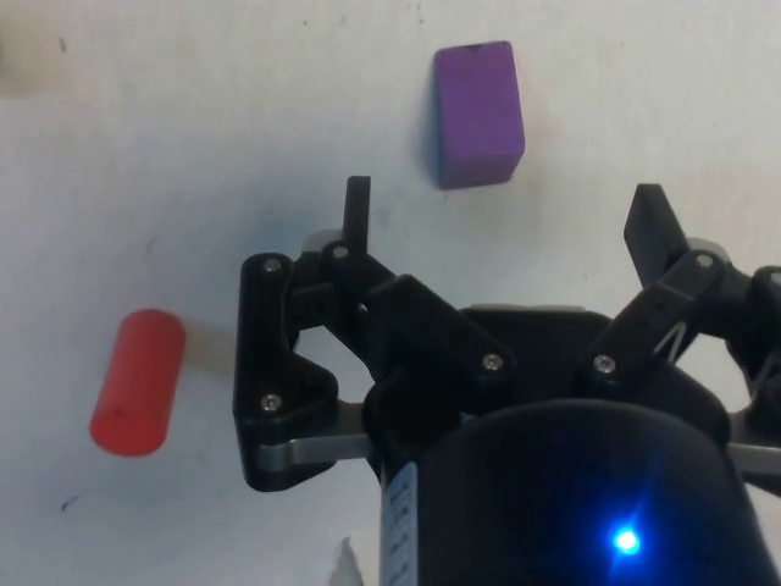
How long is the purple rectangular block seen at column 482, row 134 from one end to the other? 0.054 meters
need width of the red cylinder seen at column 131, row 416 0.027 meters
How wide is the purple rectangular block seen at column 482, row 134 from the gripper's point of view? 0.029 meters
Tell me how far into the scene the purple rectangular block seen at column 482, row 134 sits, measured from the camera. 0.272 meters
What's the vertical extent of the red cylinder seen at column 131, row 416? 0.064 meters
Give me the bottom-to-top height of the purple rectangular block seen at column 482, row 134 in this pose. 0.031 meters
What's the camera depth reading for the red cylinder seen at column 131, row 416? 0.287 meters
